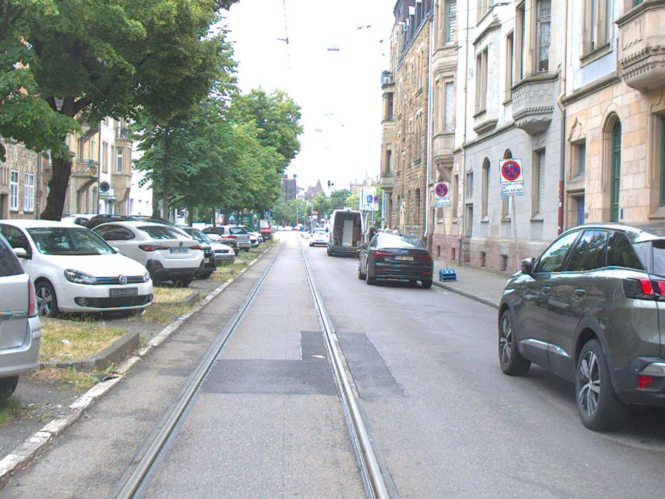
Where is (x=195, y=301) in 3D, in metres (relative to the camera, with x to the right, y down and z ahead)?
(-2.53, 0.90, 16.84)

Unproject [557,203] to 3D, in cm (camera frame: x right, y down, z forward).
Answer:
(595, -116, 2446)

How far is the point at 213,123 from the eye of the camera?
3647 cm

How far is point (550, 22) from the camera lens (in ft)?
82.2

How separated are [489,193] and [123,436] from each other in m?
28.4

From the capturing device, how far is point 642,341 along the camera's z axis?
6783 millimetres

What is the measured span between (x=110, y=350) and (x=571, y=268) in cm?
467

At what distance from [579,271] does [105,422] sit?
422cm

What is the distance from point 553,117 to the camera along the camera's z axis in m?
24.8

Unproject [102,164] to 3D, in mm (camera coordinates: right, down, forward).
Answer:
(-18169, -6385, 72233)

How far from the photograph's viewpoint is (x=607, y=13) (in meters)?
21.3

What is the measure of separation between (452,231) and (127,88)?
2197 centimetres

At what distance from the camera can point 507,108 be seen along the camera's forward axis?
30254 mm

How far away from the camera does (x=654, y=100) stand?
707 inches

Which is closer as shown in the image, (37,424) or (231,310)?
(37,424)

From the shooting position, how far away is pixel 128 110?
2128 cm

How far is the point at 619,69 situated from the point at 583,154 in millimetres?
3870

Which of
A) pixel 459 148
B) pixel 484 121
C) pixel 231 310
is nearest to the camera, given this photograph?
pixel 231 310

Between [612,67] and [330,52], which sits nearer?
[612,67]

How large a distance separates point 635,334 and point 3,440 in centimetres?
454

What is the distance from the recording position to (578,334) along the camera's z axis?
7.79m

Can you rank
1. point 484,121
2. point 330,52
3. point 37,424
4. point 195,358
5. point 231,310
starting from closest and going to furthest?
point 37,424
point 195,358
point 231,310
point 484,121
point 330,52
